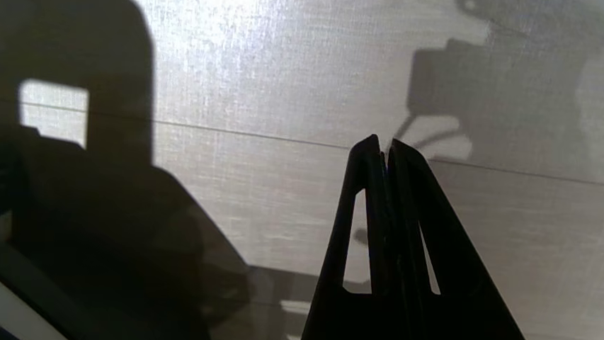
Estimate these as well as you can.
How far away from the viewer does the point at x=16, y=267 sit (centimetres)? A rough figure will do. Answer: 31 cm
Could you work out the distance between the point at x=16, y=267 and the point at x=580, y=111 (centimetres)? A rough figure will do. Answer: 46 cm
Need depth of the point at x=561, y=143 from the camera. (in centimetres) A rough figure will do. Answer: 40 cm
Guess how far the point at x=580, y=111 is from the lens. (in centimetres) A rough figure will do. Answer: 39 cm
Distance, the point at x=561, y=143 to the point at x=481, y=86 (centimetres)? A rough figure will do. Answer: 10 cm
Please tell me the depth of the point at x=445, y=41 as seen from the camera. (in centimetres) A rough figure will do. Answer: 38 cm
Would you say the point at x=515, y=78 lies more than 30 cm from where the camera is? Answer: yep
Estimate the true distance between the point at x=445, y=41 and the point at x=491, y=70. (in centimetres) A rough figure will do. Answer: 5 cm
